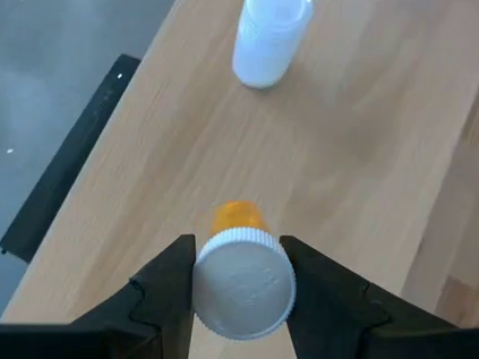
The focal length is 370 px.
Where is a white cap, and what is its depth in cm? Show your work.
Pixel: (244, 276)
Edge pixels: (244, 228), (244, 339)
Size in pixels = 339 - 228 = 111 px
True size ≈ 2.7 cm
Depth = focal length * true size / size in pixels = 370 * 2.7 / 111 = 9.0 cm
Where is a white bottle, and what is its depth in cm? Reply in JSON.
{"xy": [276, 15], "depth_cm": 16.8}
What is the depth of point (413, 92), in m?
0.223
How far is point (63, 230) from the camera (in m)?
0.207
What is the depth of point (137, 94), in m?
0.221
